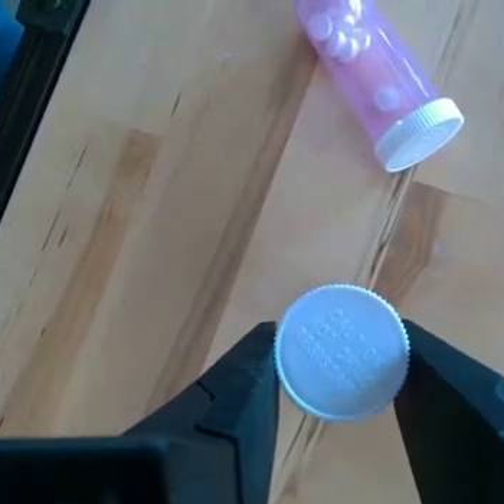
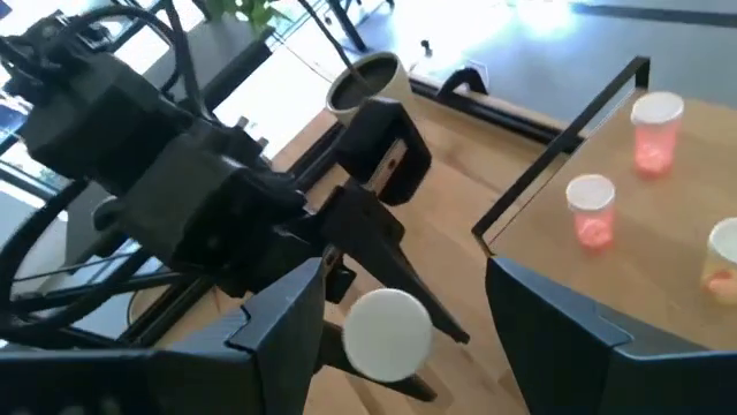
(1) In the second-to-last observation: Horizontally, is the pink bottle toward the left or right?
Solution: Right.
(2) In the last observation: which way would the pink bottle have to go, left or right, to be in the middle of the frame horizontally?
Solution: Left.
